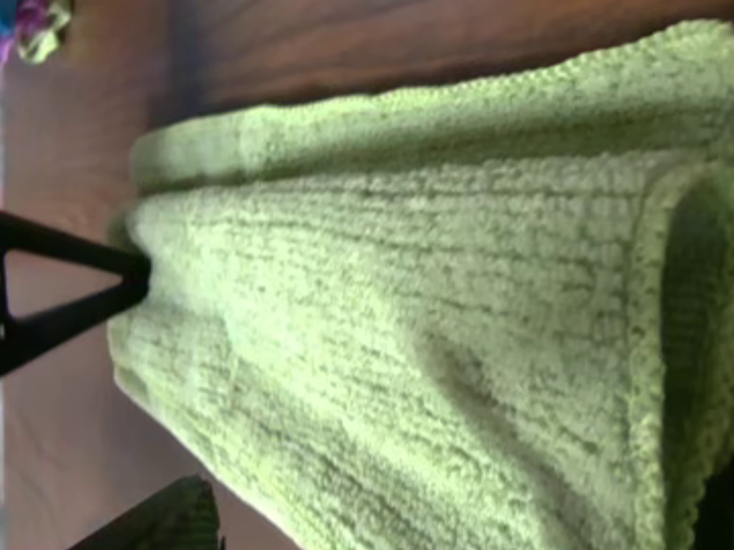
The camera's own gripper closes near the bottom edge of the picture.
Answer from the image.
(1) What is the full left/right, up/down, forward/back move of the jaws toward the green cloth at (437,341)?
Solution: 0.2 centimetres to the left, 1.9 centimetres up, 2.1 centimetres forward
